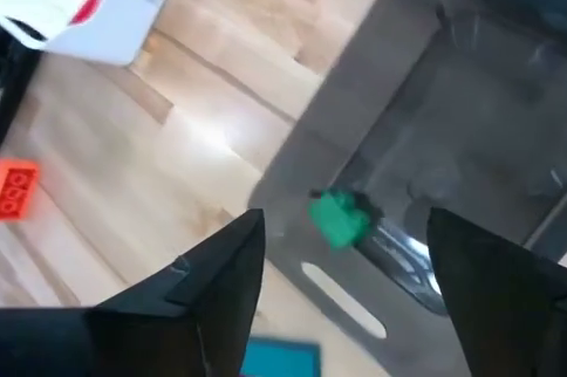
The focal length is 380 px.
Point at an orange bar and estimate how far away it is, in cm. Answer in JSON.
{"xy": [14, 177], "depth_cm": 39.3}
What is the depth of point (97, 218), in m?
0.371
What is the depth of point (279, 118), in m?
0.297
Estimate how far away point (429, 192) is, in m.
0.249
